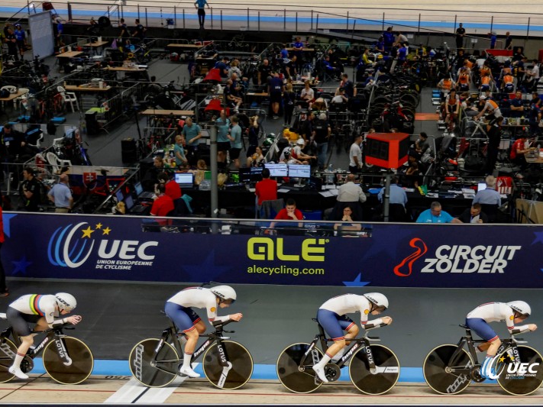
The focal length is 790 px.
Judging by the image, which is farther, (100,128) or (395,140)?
(100,128)

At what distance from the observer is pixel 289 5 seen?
144 feet

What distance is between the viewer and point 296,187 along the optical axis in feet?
56.7

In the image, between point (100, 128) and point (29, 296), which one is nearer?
point (29, 296)

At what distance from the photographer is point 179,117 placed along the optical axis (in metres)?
23.7

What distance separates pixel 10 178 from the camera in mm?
18723

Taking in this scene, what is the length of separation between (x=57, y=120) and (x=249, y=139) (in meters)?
7.18

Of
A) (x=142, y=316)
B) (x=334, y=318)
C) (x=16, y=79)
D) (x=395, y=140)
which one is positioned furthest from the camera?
(x=16, y=79)

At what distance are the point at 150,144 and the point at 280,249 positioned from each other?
9.71 metres

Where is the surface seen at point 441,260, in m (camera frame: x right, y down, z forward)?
(2.93, 0.99, 13.62)

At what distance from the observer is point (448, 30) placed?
41021 millimetres

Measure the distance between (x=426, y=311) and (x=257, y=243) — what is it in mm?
3058

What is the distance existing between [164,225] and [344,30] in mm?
27547

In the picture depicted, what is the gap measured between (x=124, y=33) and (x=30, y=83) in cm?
979

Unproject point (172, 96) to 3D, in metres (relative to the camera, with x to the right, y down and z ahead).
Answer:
(-3.24, -3.52, 25.90)

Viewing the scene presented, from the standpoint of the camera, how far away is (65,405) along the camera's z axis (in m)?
8.65

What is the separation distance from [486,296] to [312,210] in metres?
4.76

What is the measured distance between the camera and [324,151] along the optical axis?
68.8 feet

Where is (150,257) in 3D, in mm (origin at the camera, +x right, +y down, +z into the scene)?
(-2103, 945, 13718)

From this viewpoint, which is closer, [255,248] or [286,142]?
[255,248]

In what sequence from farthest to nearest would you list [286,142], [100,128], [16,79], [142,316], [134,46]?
[134,46], [16,79], [100,128], [286,142], [142,316]

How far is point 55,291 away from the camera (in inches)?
529

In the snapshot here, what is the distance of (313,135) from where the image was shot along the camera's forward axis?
2072 cm
